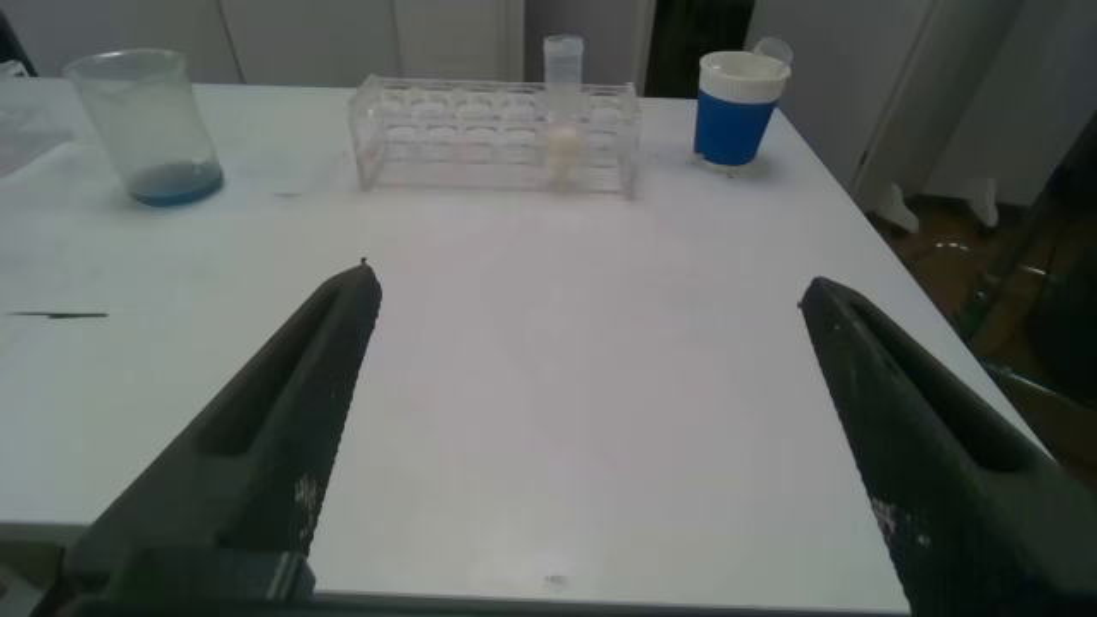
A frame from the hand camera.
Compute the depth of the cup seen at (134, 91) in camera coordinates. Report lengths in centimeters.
39.6 cm
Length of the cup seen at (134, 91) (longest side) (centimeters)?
12.1 cm
